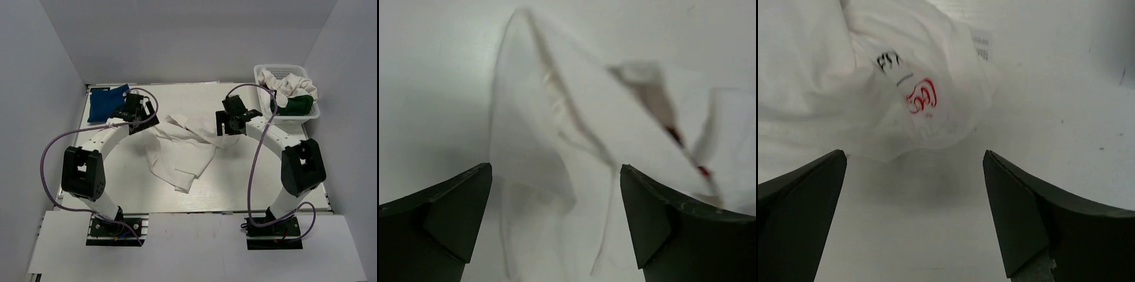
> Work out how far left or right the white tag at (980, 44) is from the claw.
0.052 m to the right.
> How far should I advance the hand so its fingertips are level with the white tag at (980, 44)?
0.110 m.
